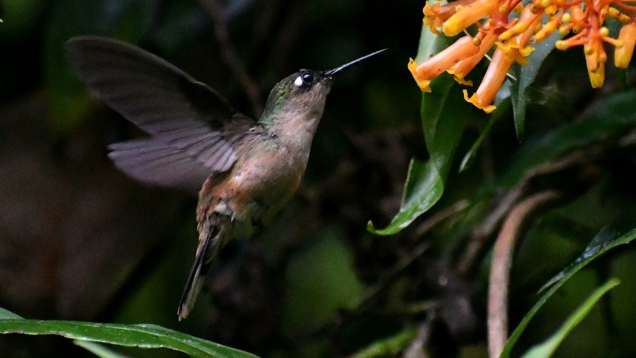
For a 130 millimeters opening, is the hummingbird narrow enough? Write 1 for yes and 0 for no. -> 1
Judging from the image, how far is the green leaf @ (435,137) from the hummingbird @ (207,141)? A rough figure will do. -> 77 millimeters.
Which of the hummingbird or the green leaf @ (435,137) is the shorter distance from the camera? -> The green leaf.
